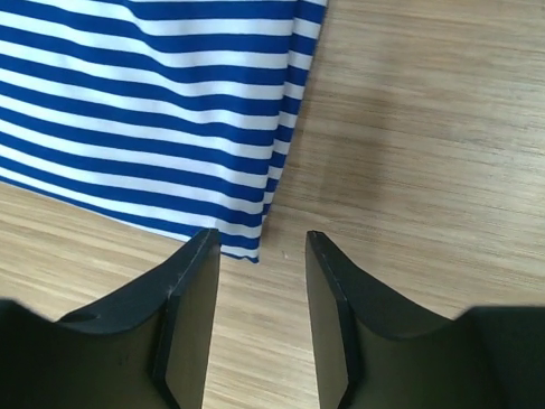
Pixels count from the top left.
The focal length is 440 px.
I'd like the distance from the camera to pixel (x=93, y=291).
=> 8.1 in
Tell me the distance from the camera to pixel (x=499, y=220).
=> 5.6 in
is the camera less than 3 in away from pixel (x=387, y=5)
(Y/N)
=> N
What depth would a depth sensor at the camera report for pixel (x=528, y=24)?
=> 4.8 in
how far is it pixel (x=528, y=24) to pixel (x=71, y=232)
=> 7.5 in
Is the distance from the camera to pixel (x=71, y=232) greater than the distance to pixel (x=373, y=131)? (Y/N)
=> Y
Estimate the distance from the camera to pixel (x=20, y=85).
=> 6.6 in
